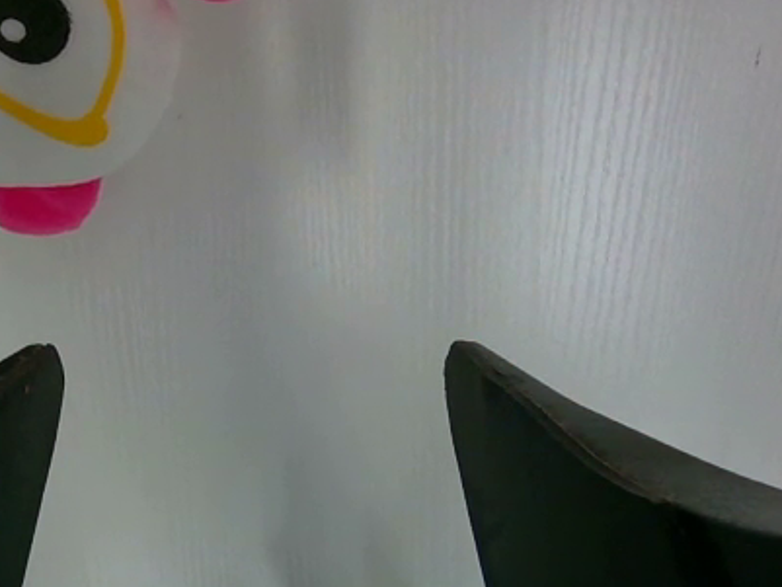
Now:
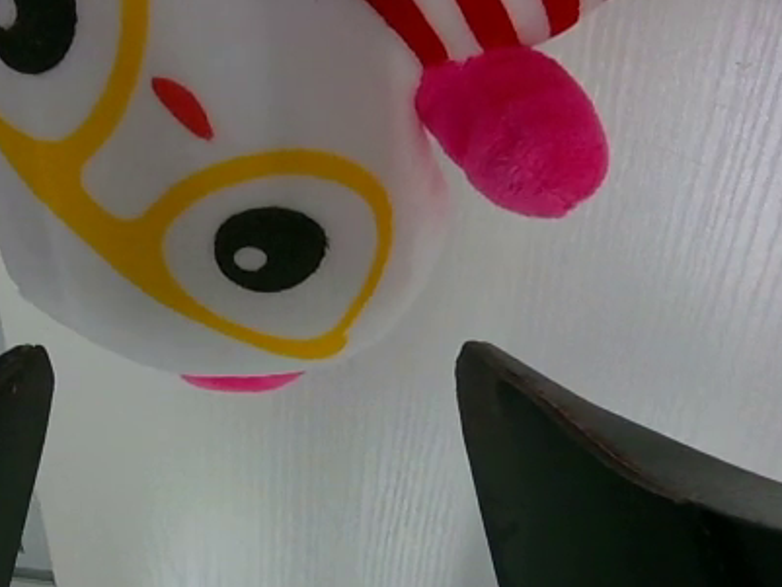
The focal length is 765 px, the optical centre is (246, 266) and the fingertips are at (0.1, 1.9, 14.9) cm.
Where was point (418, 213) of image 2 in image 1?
[146, 15]
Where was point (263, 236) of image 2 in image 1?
[20, 9]
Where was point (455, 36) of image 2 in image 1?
out of view
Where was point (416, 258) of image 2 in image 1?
[155, 58]
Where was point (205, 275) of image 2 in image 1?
out of view
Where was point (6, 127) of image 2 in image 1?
out of view
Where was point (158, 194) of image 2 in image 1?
out of view
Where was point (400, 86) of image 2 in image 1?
out of view
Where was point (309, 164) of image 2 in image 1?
out of view
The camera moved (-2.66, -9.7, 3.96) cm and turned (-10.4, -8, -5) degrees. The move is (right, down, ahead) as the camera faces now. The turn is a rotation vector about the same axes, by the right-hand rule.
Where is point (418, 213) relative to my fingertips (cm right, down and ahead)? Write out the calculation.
Same point in image 1: (146, 15)
Lens distortion: small
Corrected for the turn = (146, 15) rotated by (10.4, 8, 5) degrees = (280, -152)
Disparity in y = -152 − 213 = -365 px
Pixels from centre = -152 − 266 = -418 px
Depth = (focal length × move down − pixels from centre × move ahead) / disparity = (765 × (-9.7) − (-418) × 3.96) / (-365) = (-7420.5 − (-1655.28)) / (-365) = -5765.22 / (-365) = 15.8 cm
Right of the camera = (x − centre x) × depth / focal length = (418 − 246) × 15.8 / 765 = 3.6 cm
Down from the camera = (y − centre y) × depth / focal length = (213 − 266) × 15.8 / 765 = -1.1 cm
Offset = (right, down, depth) − fingertips = (3.6, -1.1, 15.8) − (0.1, 1.9, 14.9) = (3.5, -3.0, 0.9) cm
Between the fingers? no
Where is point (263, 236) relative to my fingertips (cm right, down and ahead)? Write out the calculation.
Same point in image 1: (20, 9)
Lens distortion: small
Corrected for the turn = (20, 9) rotated by (10.4, 8, 5) degrees = (149, -162)
Disparity in y = -162 − 236 = -398 px
Pixels from centre = -162 − 266 = -428 px
Depth = (focal length × move down − pixels from centre × move ahead) / disparity = (765 × (-9.7) − (-428) × 3.96) / (-398) = (-7420.5 − (-1694.88)) / (-398) = -5725.62 / (-398) = 14.4 cm
Right of the camera = (x − centre x) × depth / focal length = (263 − 246) × 14.4 / 765 = 0.3 cm
Down from the camera = (y − centre y) × depth / focal length = (236 − 266) × 14.4 / 765 = -0.6 cm
Offset = (right, down, depth) − fingertips = (0.3, -0.6, 14.4) − (0.1, 1.9, 14.9) = (0.2, -2.5, -0.5) cm
Between the fingers? no
